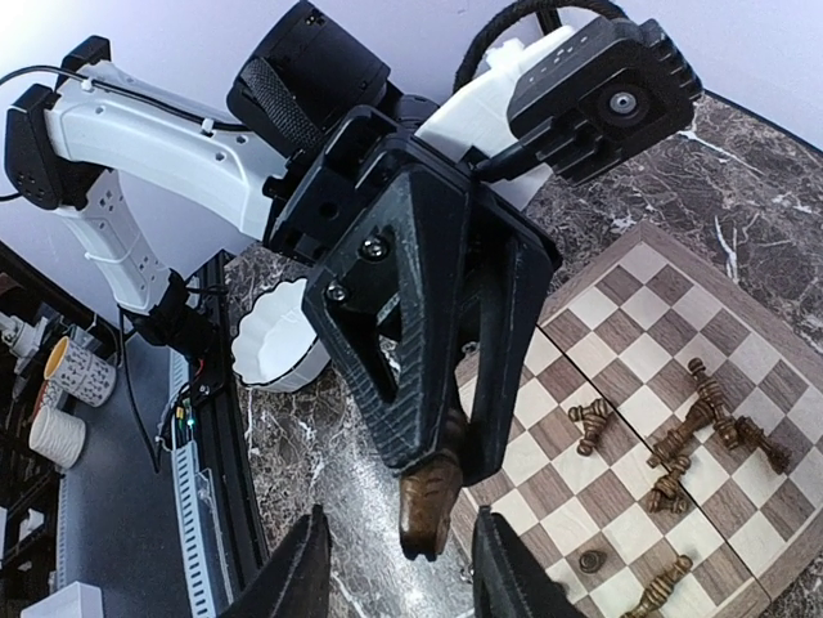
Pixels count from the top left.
How far must I push the gripper forward so the fingertips line up with the pawn at [593, 415] (mm)? No need to be exact. Return JSON.
=> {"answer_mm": 152}
How far do the fingertips need to slide left or right to match up with the pawn at [593, 415] (mm)? No need to be exact. Return JSON. Use signs: + is right.
=> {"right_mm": 129}
